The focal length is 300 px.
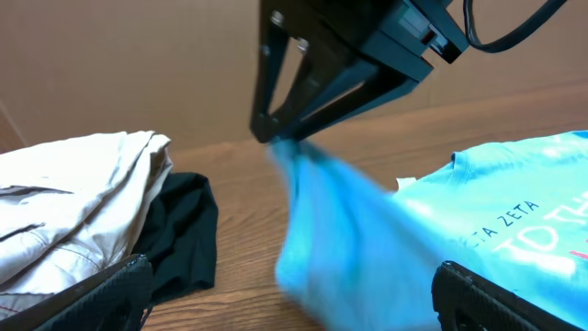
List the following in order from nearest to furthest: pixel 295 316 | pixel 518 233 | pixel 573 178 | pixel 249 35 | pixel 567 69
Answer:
pixel 295 316
pixel 518 233
pixel 573 178
pixel 249 35
pixel 567 69

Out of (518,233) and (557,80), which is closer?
(518,233)

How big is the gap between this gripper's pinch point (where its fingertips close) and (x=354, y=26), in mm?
84

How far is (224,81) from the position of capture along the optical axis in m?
0.56

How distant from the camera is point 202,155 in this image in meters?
0.57

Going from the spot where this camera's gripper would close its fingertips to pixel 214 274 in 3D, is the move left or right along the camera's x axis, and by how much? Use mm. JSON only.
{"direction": "left", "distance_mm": 83}

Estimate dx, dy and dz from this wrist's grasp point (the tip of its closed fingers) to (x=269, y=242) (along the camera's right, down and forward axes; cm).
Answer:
(-2.8, 5.4, 25.1)

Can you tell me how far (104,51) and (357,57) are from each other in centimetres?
56.0

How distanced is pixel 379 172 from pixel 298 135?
29.7cm

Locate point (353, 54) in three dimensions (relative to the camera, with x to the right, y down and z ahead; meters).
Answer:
(0.021, -0.040, 0.108)

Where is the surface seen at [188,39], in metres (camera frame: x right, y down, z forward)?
(-0.186, -0.222, 0.523)

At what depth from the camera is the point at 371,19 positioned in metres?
0.10

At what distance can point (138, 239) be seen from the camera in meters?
0.31

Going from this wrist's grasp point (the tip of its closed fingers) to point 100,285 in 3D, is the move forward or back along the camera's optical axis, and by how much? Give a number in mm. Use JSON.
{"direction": "back", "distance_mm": 24}

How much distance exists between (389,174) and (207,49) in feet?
1.25

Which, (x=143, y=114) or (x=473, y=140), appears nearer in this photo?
(x=473, y=140)

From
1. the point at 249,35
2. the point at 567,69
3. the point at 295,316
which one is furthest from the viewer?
the point at 567,69

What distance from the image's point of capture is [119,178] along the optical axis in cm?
30.7

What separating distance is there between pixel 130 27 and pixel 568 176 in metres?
0.69

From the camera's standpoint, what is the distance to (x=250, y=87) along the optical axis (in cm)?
57.7

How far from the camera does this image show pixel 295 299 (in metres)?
0.28

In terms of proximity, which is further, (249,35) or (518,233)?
(249,35)

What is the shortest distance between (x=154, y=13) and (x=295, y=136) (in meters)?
0.47

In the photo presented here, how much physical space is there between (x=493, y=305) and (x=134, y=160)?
0.35 m

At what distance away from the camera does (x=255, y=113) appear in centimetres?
16.1

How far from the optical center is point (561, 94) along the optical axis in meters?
0.60

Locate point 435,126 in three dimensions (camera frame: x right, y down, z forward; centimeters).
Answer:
(26.0, -7.3, 54.7)
